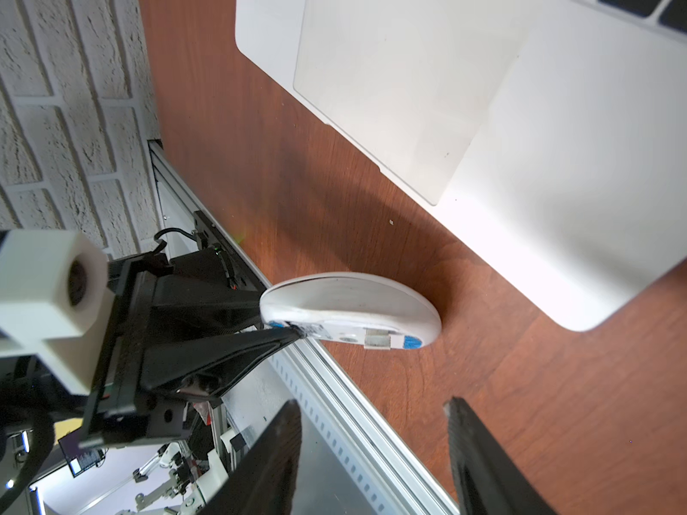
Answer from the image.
- Does the end effector need a leftward or rightward shift to align with the laptop near column 621, row 131?
- right
- Left or right: which way must the jaws travel to line up with the white oval mouse?
- left
- If we only count the gripper's forward direction, how far is the white oval mouse from the fingertips? A rough figure will do. Don't use digits.
- sixty-two millimetres
- Which one, up or down in the camera frame, makes the tool point straight at the laptop near column 621, row 131?
- up
